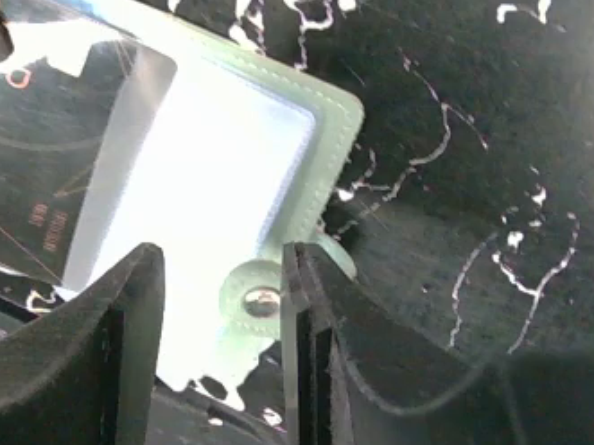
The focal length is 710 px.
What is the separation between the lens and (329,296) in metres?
0.110

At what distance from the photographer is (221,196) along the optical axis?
192 millimetres

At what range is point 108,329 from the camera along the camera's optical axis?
0.325 ft

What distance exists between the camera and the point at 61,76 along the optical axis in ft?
0.605

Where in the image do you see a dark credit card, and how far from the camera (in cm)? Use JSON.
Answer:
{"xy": [33, 169], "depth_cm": 20.1}

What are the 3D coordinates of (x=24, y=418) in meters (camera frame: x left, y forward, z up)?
(0.024, 0.062, -0.017)

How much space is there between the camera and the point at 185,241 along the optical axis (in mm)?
201

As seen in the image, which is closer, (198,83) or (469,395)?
(469,395)

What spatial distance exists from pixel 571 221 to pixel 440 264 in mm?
35

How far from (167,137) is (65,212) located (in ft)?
0.142

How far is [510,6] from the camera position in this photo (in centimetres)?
15.3

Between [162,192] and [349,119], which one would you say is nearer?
[349,119]

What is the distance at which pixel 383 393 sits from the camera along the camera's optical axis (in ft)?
0.228

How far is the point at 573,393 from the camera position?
0.115 feet

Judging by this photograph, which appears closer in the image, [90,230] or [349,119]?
[349,119]

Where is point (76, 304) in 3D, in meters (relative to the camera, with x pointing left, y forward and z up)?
(0.034, 0.108, -0.012)

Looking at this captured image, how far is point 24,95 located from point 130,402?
0.361ft

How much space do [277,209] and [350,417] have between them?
4.61 inches
